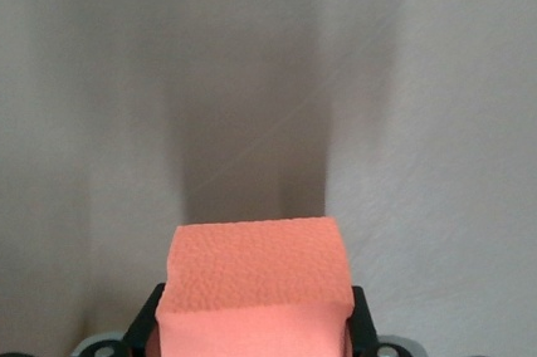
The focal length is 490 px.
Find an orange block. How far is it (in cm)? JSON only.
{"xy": [255, 308], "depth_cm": 13.2}
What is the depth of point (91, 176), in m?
0.212
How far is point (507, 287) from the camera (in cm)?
21.8
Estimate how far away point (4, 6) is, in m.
0.196
